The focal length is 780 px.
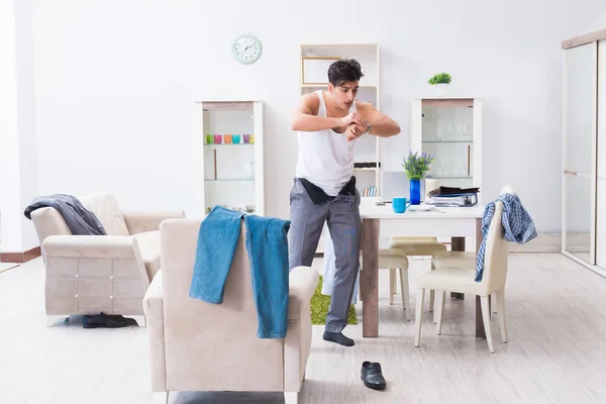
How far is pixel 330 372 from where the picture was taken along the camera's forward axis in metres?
3.77

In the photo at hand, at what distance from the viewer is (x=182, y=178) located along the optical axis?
23.9ft

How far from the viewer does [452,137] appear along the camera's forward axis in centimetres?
693

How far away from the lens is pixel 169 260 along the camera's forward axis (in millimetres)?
3100

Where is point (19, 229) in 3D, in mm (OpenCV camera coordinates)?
(-2495, 245, 6898)

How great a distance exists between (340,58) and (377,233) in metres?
3.13

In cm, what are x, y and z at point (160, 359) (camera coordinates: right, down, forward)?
(-58, 64, 318)

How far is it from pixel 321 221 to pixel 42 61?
168 inches

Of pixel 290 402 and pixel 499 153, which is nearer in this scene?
pixel 290 402

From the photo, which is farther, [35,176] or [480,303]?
[35,176]

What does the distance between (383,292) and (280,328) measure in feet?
8.62

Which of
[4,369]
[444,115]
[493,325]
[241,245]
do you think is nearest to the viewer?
[241,245]

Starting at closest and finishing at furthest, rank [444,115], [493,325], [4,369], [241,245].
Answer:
[241,245]
[4,369]
[493,325]
[444,115]

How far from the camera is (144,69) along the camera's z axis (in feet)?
23.6

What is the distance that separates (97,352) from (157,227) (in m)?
1.81

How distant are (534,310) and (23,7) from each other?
5104mm

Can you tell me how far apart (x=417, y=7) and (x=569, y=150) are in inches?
73.2

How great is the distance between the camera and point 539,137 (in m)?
7.18

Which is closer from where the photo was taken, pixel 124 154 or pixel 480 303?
pixel 480 303

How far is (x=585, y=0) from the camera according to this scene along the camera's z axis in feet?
23.2

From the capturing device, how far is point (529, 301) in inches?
206

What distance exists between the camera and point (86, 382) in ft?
12.0

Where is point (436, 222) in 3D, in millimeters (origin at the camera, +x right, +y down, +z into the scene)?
(730, 113, 4270)
